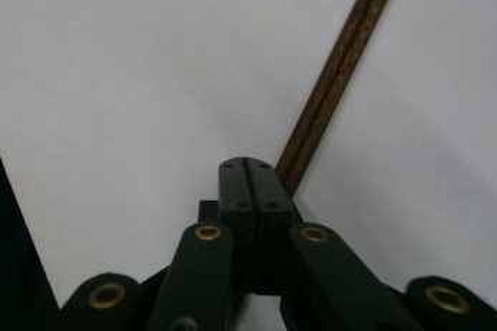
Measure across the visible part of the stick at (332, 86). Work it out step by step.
Real size ≈ 1.1 cm
Opposite edges: (318, 80), (343, 92)
Size in the image = √((343 - 318)² + (92 - 80)²) = 28 px
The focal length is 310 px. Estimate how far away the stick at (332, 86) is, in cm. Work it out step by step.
Distance = focal length × real size / size in the image = 310 × 1.1 / 28 = 12.2 cm
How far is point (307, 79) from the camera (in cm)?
13.1
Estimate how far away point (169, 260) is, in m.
0.109
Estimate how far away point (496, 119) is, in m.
0.118
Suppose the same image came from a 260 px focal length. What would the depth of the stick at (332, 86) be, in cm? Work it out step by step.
Distance = focal length × real size / size in the image = 260 × 1.1 / 28 = 10.2 cm
